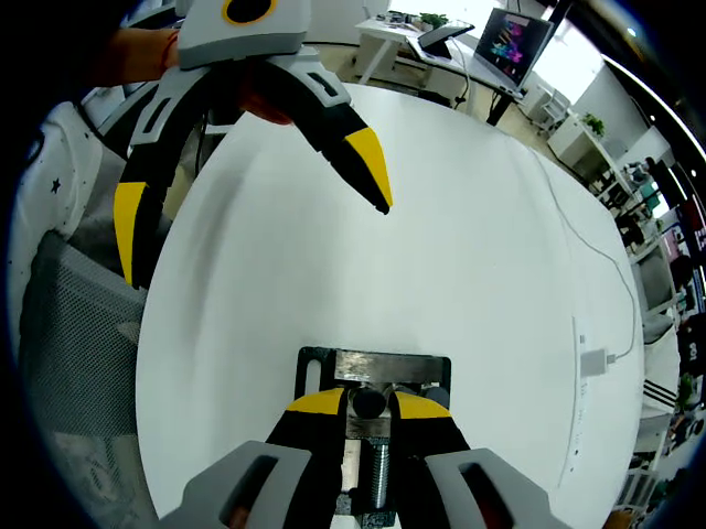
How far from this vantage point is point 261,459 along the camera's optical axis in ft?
0.152

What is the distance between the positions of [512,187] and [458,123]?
0.568 ft

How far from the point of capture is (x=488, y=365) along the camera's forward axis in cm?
20.9

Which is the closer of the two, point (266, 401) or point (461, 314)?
point (266, 401)

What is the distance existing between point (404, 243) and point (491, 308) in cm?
12.3

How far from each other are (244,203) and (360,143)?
0.566ft

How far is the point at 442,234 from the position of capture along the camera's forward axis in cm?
25.3

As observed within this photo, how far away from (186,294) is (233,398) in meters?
0.108

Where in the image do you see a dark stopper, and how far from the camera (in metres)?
(366, 400), 0.114 metres

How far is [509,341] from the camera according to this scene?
0.729ft

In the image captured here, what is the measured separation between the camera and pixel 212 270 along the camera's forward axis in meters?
0.193

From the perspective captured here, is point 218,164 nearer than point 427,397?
No

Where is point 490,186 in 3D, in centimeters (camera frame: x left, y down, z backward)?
(-19.9, -14.5, -30.7)

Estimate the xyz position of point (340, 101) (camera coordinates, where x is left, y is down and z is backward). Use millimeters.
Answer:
(13, -102, -105)

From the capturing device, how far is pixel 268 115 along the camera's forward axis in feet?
0.430

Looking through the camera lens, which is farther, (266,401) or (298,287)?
(298,287)

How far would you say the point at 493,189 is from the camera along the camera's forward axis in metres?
0.306

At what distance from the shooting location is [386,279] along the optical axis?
22.1cm
